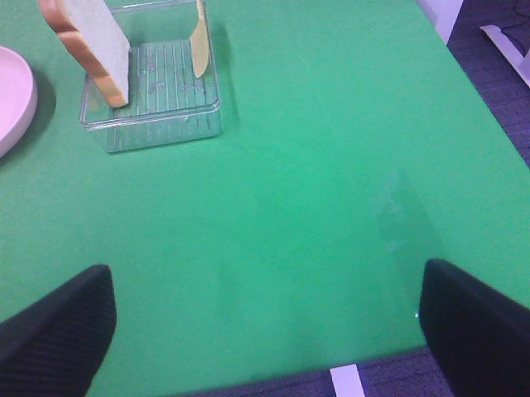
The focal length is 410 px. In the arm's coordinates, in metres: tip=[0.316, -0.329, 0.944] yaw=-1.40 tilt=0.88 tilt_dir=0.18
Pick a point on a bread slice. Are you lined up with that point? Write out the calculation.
Bread slice: at (84, 24)
Where the gripper would land, going straight down: (263, 367)
Offset right in the picture ≈ -0.165 m
Offset up in the picture ≈ 0.292 m
Picture right, in the arm's axes = (cos(yaw), sin(yaw)) = (cos(-1.40), sin(-1.40)) = (0.170, -0.985)
Picture up, in the arm's axes = (-sin(yaw), cos(yaw)) = (0.985, 0.170)
Move = offset right × picture right + offset up × picture up = -0.165 × (0.170, -0.985) + 0.292 × (0.985, 0.170) = (0.260, 0.212) m
New position = tip + move = (0.316, -0.329) + (0.260, 0.212) = (0.576, -0.117) m
Length of the move = √(0.260² + 0.212²) = 0.335 m
Lined up (within 0.02 m)? 0.335 ≥ 0.02, so no
